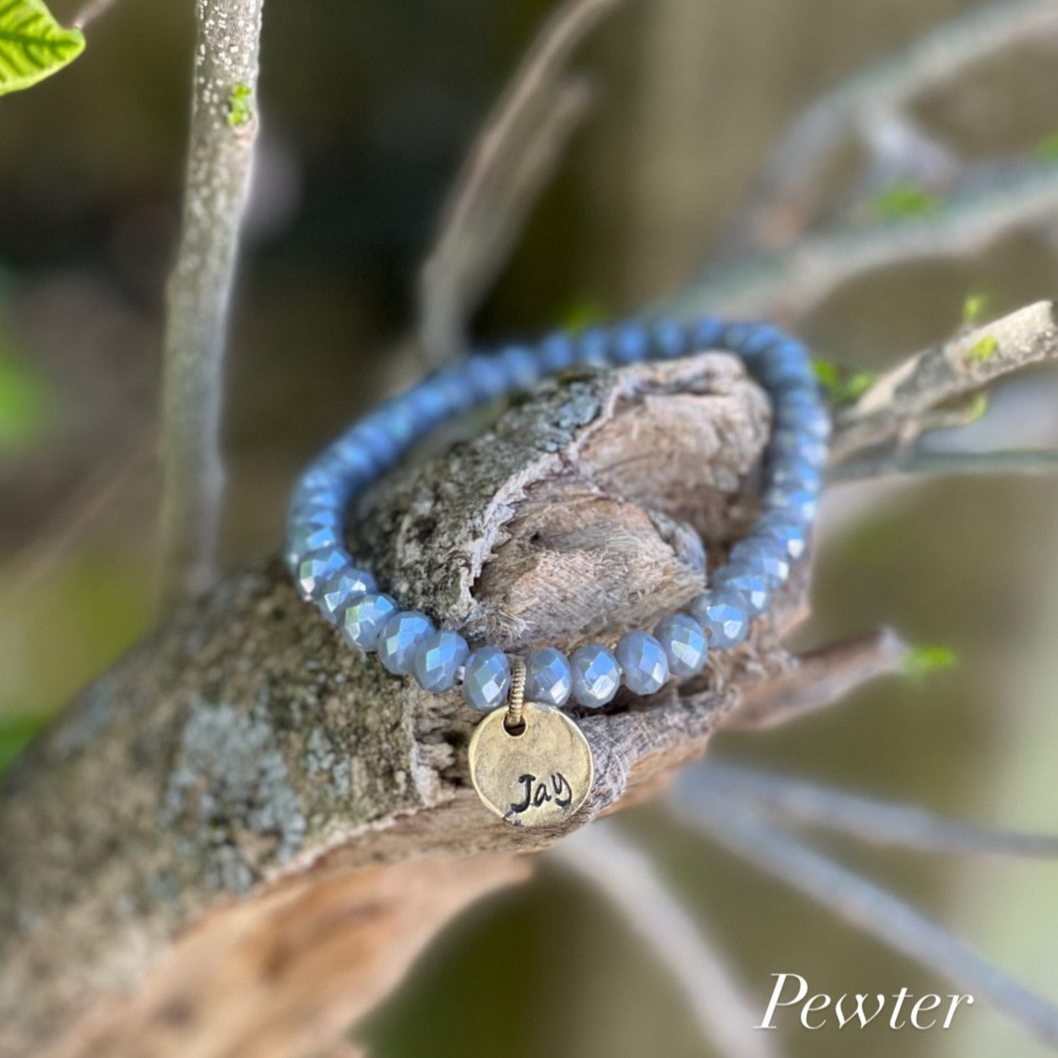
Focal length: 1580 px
the blurred branch at (819, 679) to the charm bail loop at (516, 697) depth separation ... 3 cm
the faceted glass bead at (642, 662) camera distance ... 17 cm
3D dist the charm bail loop at (516, 697) to the blurred branch at (819, 679) ... 5 cm
distance the round gold charm at (531, 766) to the beaded bracelet at (590, 678) ... 1 cm
